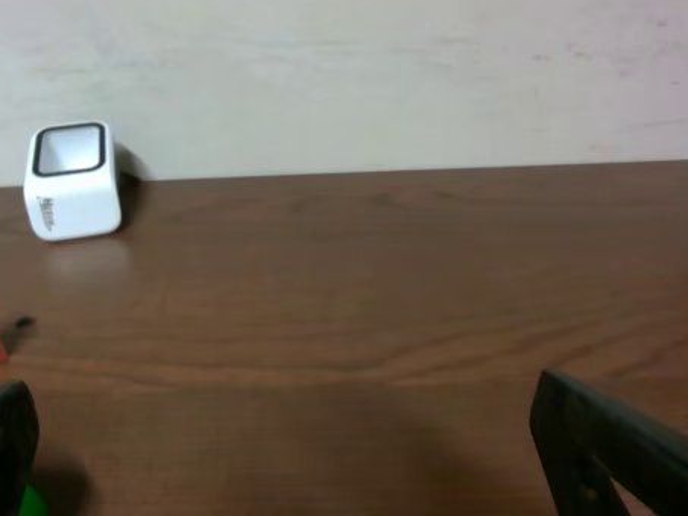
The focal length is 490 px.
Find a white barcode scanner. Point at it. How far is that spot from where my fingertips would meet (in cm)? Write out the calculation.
Where the fingertips would meet: at (274, 421), depth ~ 9.5 cm
White barcode scanner: at (72, 202), depth ~ 47.6 cm
Forward = object depth - fingertip depth = 47.6 - 9.5 = 38.1 cm
Right of the fingertips ~ -19.6 cm
Down from the fingertips ~ -7.2 cm
Total distance = sqrt(forward**2 + right**2 + down**2) = sqrt(38.1**2 + (-19.6)**2 + (-7.2)**2) = 43.4 cm
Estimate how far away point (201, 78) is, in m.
0.546
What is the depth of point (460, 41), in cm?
51.6
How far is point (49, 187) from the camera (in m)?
0.466
